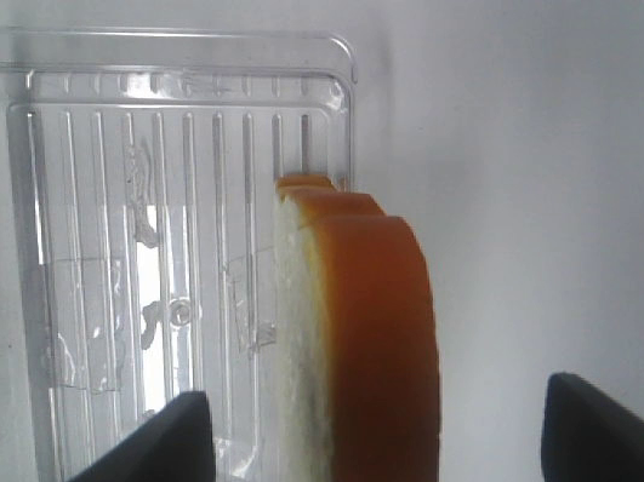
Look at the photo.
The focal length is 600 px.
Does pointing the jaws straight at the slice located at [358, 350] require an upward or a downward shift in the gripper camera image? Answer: up
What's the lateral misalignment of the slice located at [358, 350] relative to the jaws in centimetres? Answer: left: 0.2 cm
